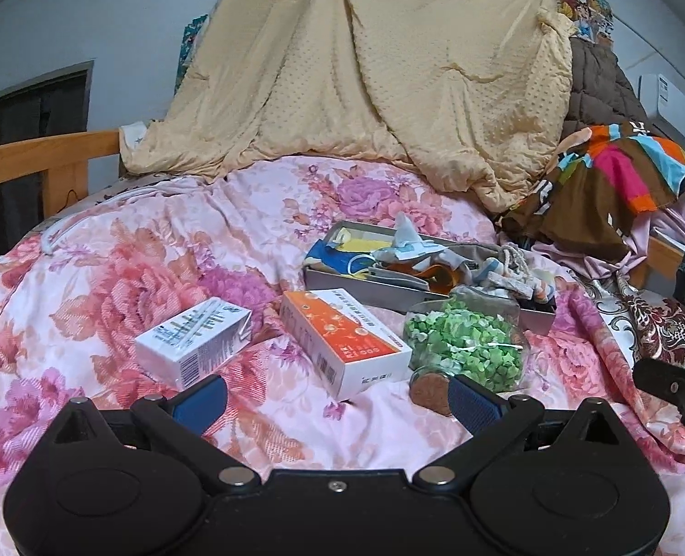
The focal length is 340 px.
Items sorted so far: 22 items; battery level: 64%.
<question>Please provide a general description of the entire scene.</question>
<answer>The photo shows a bed covered with a pink floral sheet, with a pale yellow textured blanket draped at the back. Two small cartons, a clear jar of green pieces and an open grey box of assorted cloth items rest on the bed. A black two-fingered gripper is visible at the bottom of the view.</answer>
<question>So how far away from us is pixel (58, 286) in this picture?</question>
<answer>0.226 m</answer>
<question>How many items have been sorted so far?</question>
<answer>A total of 22 items have been sorted so far.</answer>
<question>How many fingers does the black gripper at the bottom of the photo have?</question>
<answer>Two fingers.</answer>
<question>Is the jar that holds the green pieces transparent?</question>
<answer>Yes, the jar holding the green pieces is transparent.</answer>
